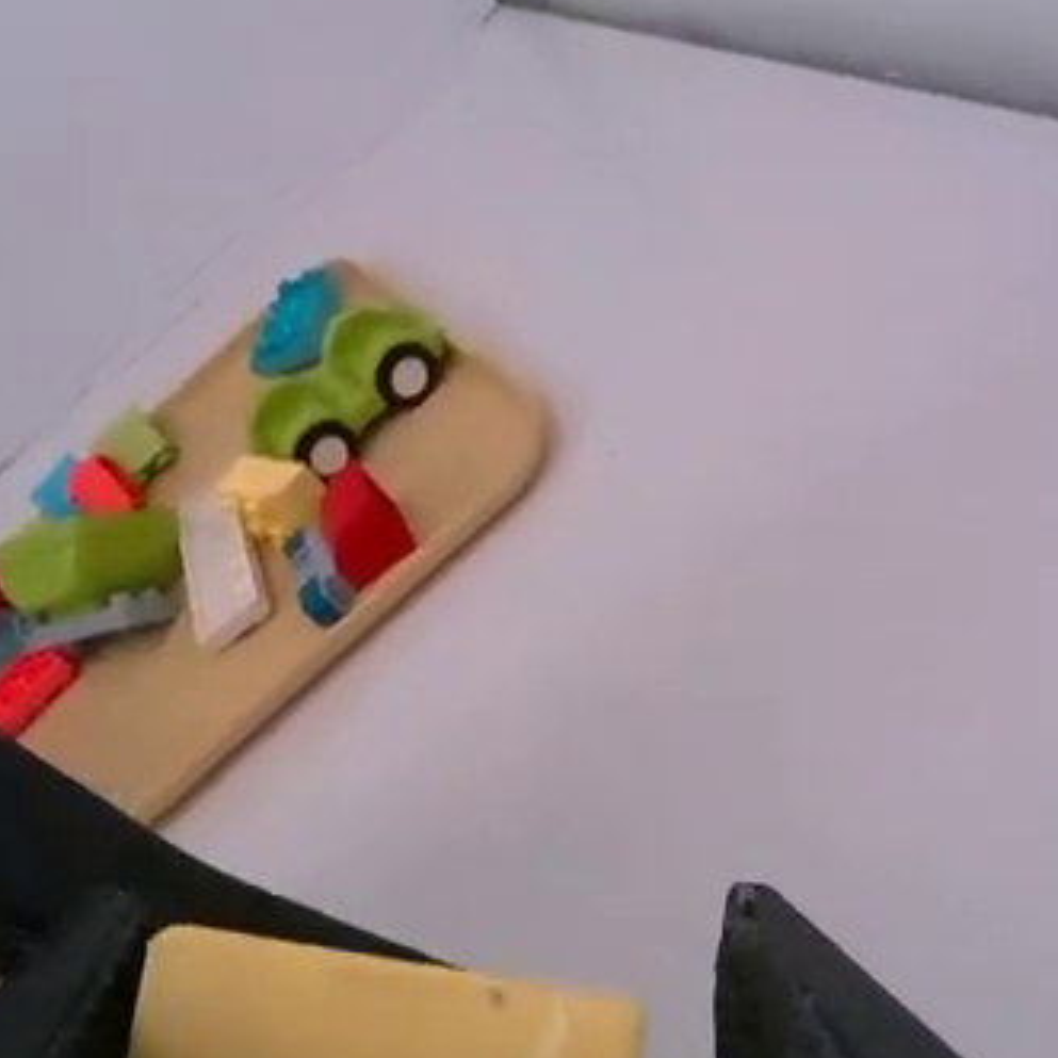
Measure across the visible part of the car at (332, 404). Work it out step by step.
Actual span: about 8.5 cm
Edge pixels: (282, 455), (420, 317)
Span in the image = sqrt((420 - 282)^2 + (455 - 317)^2) = 195 px
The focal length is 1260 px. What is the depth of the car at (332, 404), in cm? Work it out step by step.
Distance = focal length * actual span / span in the image = 1260 * 8.5 / 195 = 54.9 cm
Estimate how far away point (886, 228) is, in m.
0.450
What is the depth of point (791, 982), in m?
0.075
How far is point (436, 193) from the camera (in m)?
0.684
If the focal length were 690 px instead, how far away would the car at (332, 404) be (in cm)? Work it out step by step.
Distance = focal length * actual span / span in the image = 690 * 8.5 / 195 = 30.1 cm
